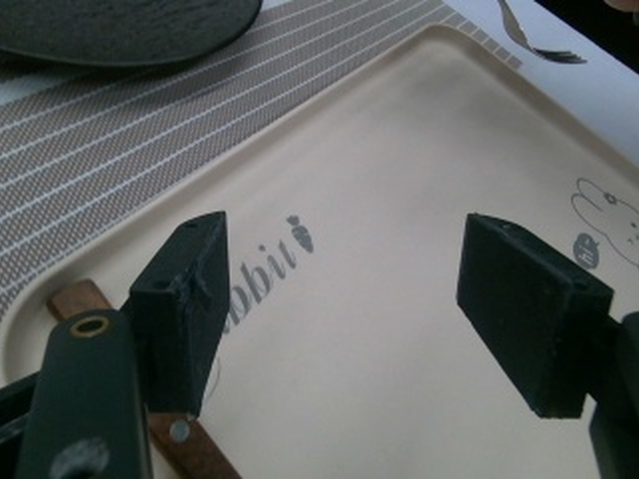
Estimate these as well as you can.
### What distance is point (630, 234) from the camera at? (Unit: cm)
The depth is 30.6cm.

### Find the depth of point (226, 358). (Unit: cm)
Roughly 16.1cm from the viewpoint.

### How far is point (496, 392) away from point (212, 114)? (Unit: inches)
My estimate is 7.6in.

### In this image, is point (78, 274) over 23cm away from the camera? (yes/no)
No.

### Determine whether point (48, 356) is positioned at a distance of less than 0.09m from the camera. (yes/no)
Yes.

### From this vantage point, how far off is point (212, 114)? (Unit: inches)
Looks like 8.9in.

